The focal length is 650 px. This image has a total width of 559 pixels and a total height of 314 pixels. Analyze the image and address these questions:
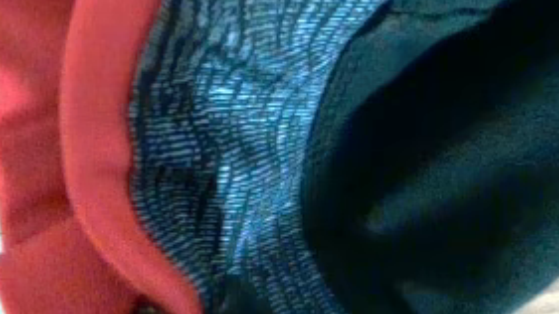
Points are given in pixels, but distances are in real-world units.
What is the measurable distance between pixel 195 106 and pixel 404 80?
57 mm

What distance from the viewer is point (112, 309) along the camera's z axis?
0.096 metres

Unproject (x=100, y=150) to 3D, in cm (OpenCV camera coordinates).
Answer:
(-2.4, -0.1, 8.4)

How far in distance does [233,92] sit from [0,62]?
1.44 inches

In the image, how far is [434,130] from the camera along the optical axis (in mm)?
134

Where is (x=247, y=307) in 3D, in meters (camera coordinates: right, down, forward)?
(-0.004, 0.019, 0.084)

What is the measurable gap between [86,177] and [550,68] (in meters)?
0.096

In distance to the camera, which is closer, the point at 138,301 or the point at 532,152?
the point at 138,301

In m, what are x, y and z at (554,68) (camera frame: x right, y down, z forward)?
(0.054, -0.018, 0.135)

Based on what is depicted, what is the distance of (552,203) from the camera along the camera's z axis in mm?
141

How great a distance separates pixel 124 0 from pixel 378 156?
0.070 meters

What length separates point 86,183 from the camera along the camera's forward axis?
0.084m

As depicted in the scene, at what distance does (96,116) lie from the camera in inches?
3.24

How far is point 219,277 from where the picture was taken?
0.093 m

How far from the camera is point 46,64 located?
95 mm

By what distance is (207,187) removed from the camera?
0.094 m

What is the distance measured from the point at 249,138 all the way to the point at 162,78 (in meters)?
0.019

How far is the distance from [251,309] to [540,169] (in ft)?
0.267

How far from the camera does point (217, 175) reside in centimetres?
9.5
